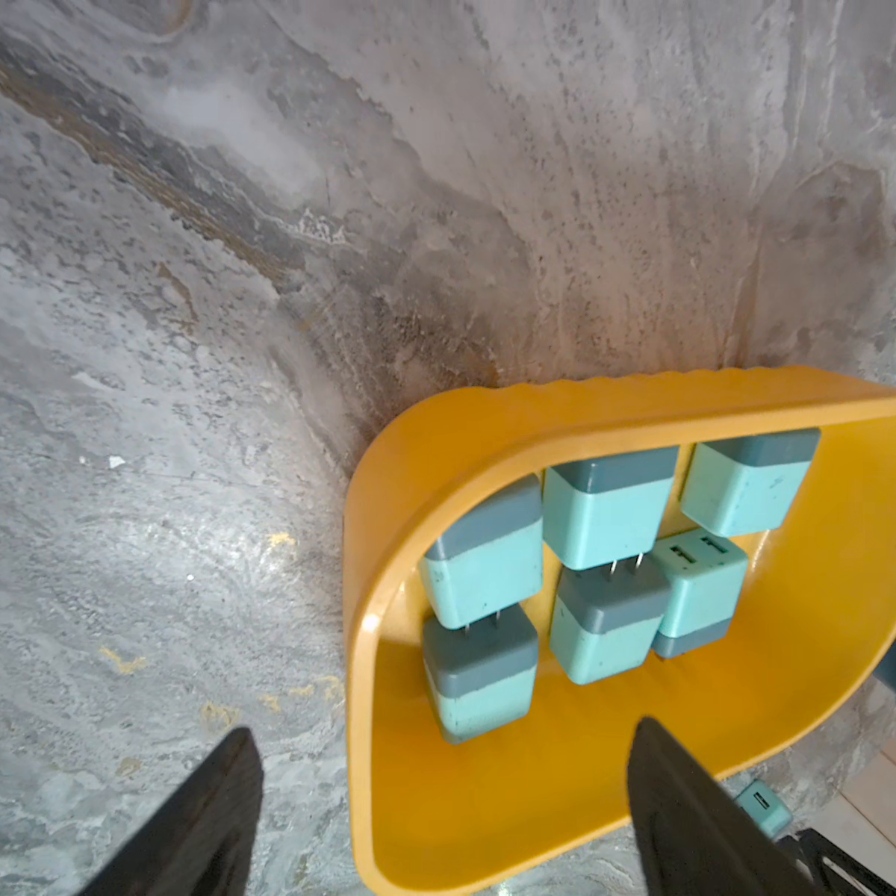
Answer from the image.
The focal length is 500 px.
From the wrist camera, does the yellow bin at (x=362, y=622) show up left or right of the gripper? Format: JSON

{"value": "left"}

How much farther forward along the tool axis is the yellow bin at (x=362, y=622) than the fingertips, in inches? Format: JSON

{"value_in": 0.6}

